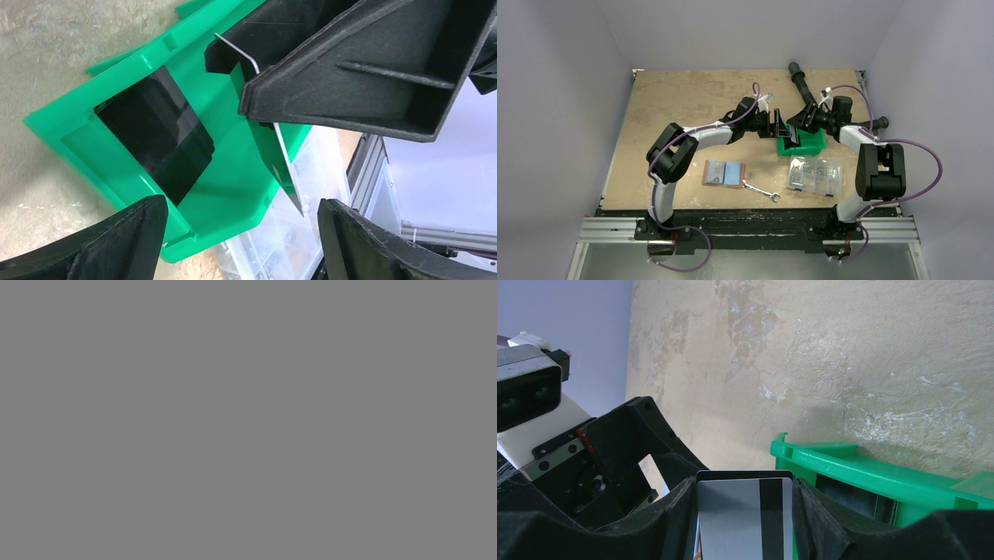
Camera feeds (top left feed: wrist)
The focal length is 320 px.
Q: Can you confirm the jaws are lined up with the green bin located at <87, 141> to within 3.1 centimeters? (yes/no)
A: No
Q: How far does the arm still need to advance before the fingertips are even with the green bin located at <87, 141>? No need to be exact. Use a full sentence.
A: Along where the gripper points, the separation between its tips and the green bin located at <87, 141> is 3 centimeters.
